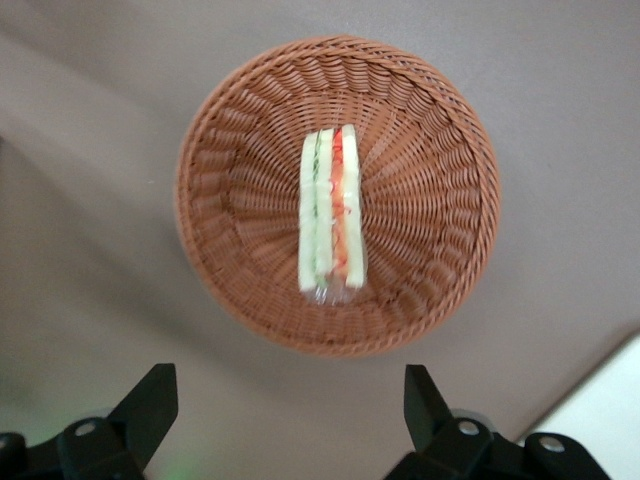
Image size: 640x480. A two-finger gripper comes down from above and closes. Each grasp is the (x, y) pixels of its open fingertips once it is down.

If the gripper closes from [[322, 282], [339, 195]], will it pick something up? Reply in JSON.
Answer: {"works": false, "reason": "finger_hits_object"}

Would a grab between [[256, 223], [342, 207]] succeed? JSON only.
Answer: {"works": false, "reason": "finger_hits_object"}

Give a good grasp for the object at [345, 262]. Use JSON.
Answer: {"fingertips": [[286, 247], [377, 233]]}

